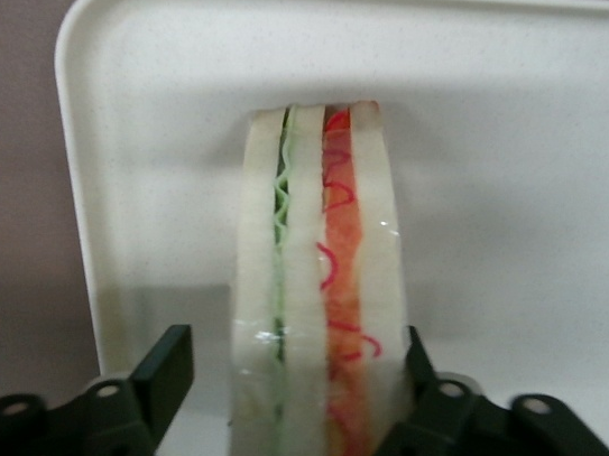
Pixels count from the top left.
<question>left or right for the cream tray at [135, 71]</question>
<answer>Left</answer>
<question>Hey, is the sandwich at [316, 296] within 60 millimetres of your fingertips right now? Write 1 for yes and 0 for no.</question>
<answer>1</answer>
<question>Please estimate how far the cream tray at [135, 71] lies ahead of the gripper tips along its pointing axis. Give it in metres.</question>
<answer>Around 0.01 metres</answer>
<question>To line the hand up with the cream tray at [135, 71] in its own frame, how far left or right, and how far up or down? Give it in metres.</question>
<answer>Left: 0.06 metres, up: 0.10 metres</answer>
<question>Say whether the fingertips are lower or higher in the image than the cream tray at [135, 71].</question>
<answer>Lower</answer>
